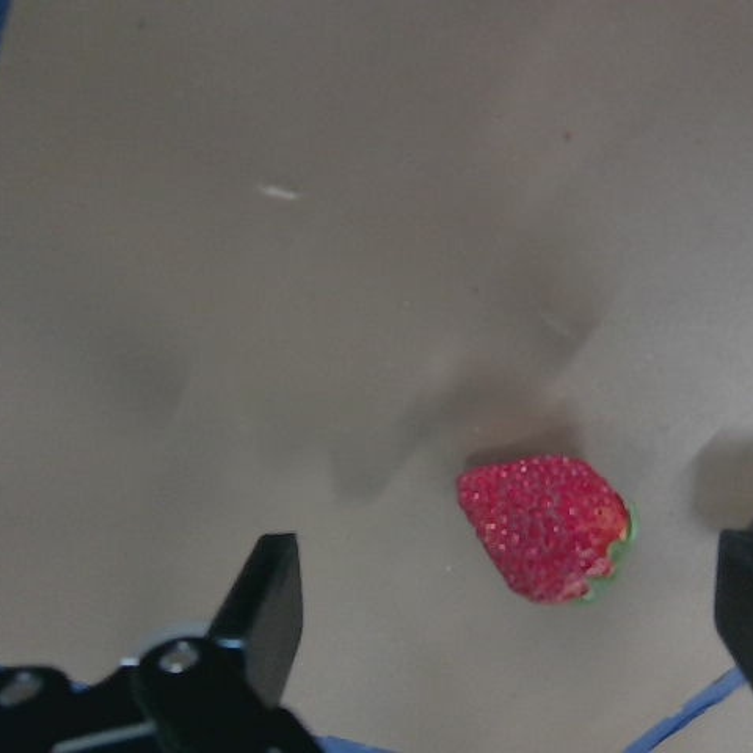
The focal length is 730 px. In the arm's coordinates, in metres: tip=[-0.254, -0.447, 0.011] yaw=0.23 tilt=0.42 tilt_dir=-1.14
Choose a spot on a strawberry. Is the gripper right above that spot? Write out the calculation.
Strawberry: pixel (554, 526)
Going straight down, the gripper lands at: (506, 552)
Offset right in the picture ≈ 0.009 m
Offset up in the picture ≈ 0.012 m
Picture right, in the arm's axes = (cos(yaw), sin(yaw)) = (cos(0.23), sin(0.23)) = (0.974, 0.228)
Picture up, in the arm's axes = (-sin(yaw), cos(yaw)) = (-0.228, 0.974)
Move = offset right × picture right + offset up × picture up = 0.009 × (0.974, 0.228) + 0.012 × (-0.228, 0.974) = (0.006, 0.014) m
New position = tip + move = (-0.254, -0.447) + (0.006, 0.014) = (-0.248, -0.433) m
Distance to move = √(0.006² + 0.014²) = 0.015 m
Lined up (within 0.02 m)? 0.015 < 0.02, so yes
